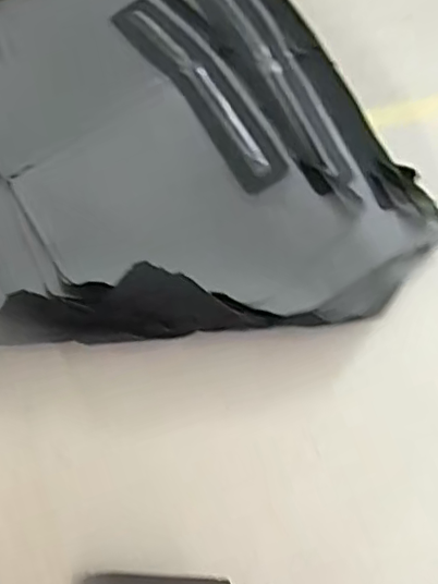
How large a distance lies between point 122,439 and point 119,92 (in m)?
0.219

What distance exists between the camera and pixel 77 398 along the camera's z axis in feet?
1.201

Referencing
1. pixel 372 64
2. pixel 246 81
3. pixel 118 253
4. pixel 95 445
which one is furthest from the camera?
pixel 372 64

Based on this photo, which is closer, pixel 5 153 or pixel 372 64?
pixel 5 153

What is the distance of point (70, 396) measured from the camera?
0.367 metres

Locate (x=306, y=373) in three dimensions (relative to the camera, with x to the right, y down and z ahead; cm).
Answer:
(5.1, 5.0, 38.7)

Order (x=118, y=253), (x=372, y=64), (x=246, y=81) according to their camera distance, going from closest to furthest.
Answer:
(x=118, y=253)
(x=246, y=81)
(x=372, y=64)

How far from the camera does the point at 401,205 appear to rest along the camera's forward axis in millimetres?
412

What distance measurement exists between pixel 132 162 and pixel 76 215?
46 millimetres

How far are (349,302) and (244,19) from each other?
20.0 centimetres

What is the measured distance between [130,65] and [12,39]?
4.20 inches

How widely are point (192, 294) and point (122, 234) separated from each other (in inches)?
2.57

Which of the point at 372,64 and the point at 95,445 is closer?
the point at 95,445

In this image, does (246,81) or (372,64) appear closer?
(246,81)

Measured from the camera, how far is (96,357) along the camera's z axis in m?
0.379

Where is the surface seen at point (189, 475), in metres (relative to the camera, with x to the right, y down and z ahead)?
(-0.017, 0.104, 0.346)

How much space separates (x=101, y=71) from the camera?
1.456 ft

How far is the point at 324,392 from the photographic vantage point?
38.2 centimetres

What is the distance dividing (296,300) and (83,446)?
6.00 inches

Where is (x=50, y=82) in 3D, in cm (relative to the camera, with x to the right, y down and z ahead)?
(-11.5, -13.7, 45.1)

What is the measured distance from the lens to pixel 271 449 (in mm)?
359

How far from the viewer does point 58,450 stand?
349 millimetres

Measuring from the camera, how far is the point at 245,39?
0.446 metres
